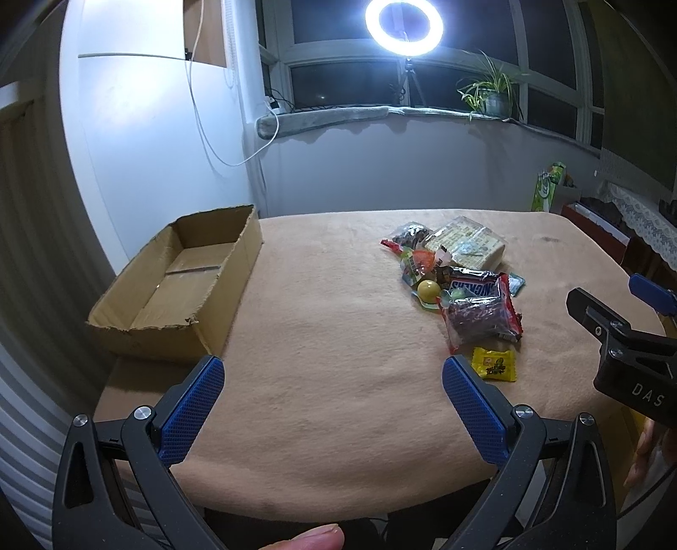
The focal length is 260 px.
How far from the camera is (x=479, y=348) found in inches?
7.81

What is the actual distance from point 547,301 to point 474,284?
126mm

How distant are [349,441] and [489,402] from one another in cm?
12.7

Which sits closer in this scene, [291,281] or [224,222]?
[291,281]

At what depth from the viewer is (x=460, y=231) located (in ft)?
1.028

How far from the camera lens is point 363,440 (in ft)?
0.535

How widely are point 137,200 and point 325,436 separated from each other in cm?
40.0

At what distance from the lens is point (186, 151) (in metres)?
0.424

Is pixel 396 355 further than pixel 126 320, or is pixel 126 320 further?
pixel 126 320

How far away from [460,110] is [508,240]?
644mm

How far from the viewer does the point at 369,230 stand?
1.346ft

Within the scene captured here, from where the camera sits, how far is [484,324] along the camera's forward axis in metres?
0.198

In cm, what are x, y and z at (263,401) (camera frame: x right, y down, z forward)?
(-5.8, 9.8, 19.4)

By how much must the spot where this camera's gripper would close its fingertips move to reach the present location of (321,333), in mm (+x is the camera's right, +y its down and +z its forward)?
(-12, 15, 120)

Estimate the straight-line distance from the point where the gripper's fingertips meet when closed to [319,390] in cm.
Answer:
8.9

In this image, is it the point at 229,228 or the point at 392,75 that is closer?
the point at 229,228

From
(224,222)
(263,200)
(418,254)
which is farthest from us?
(263,200)

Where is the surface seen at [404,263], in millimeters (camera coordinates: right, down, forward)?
(86, -23, 308)

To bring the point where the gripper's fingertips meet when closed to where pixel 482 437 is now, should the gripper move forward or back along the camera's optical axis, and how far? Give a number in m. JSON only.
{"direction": "back", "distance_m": 0.065}

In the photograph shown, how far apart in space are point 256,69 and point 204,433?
1.124 meters

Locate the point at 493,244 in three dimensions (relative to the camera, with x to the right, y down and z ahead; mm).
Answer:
(210, -49, 295)

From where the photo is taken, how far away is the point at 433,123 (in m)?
0.692

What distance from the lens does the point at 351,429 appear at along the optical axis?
0.171 meters

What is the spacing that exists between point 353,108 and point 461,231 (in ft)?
1.990

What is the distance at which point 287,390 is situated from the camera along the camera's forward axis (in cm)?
20.2

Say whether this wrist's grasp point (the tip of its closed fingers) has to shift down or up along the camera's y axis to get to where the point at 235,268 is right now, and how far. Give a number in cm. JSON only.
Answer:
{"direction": "up", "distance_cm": 5.1}

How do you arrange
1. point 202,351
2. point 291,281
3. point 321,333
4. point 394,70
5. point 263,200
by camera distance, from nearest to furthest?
point 202,351 → point 321,333 → point 291,281 → point 263,200 → point 394,70
